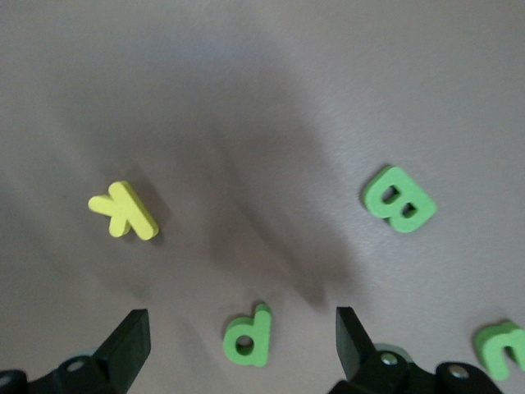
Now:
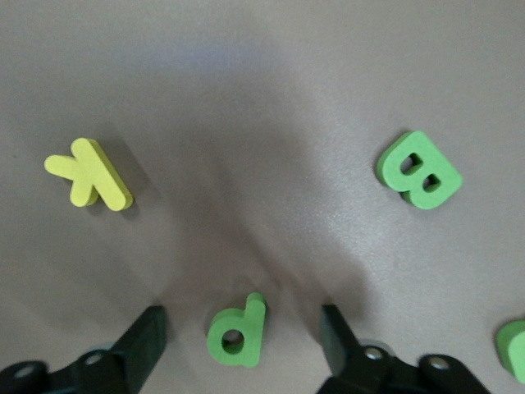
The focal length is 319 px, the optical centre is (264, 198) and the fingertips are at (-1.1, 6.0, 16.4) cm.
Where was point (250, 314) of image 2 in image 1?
[258, 322]
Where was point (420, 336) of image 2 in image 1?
[407, 339]
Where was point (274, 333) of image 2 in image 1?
[280, 337]
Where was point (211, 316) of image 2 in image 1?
[226, 324]
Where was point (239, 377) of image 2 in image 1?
[251, 375]
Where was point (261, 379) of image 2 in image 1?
[269, 376]
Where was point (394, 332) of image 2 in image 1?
[384, 336]
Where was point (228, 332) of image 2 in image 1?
[240, 338]
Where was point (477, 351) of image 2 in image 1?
[458, 352]
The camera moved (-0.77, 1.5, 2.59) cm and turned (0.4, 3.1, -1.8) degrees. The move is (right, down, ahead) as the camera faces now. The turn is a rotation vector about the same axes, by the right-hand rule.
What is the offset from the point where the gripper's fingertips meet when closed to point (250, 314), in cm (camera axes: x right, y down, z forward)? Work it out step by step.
Same point in image 1: (258, 322)
Lens distortion: small
Corrected for the turn = (258, 322) rotated by (-0.4, -3.1, 1.8) degrees = (237, 324)
Parallax in x = 237 - 250 = -13 px
Pixels from centre = 237 - 264 = -27 px
Depth = (focal length * move right - pixels from centre * move ahead) / parallax = (319 * (-0.77) - (-27) * 2.59) / (-13) = (-245.63 - (-69.93)) / (-13) = -175.7 / (-13) = 13.5 cm
Right of the camera = (x - centre x) * depth / focal length = (250 - 264) * 13.5 / 319 = -0.6 cm
Down from the camera = (y - centre y) * depth / focal length = (314 - 198) * 13.5 / 319 = 4.9 cm
Offset = (right, down, depth) - fingertips = (-0.6, 4.9, 13.5) - (-1.1, 6.0, 16.4) = (0.5, -1.1, -2.9) cm
Between the fingers? maybe
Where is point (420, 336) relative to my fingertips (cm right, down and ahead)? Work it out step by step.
Same point in image 1: (407, 339)
Lens distortion: small
Corrected for the turn = (407, 339) rotated by (-0.4, -3.1, 1.8) degrees = (383, 343)
Parallax in x = 383 - 420 = -37 px
Pixels from centre = 383 - 264 = 119 px
Depth = (focal length * move right - pixels from centre * move ahead) / parallax = (319 * (-0.77) - 119 * 2.59) / (-37) = (-245.63 - 308.21) / (-37) = -553.84 / (-37) = 15.0 cm
Right of the camera = (x - centre x) * depth / focal length = (420 - 264) * 15.0 / 319 = 7.3 cm
Down from the camera = (y - centre y) * depth / focal length = (336 - 198) * 15.0 / 319 = 6.5 cm
Offset = (right, down, depth) - fingertips = (7.3, 6.5, 15.0) - (-1.1, 6.0, 16.4) = (8.4, 0.5, -1.4) cm
Between the fingers? no
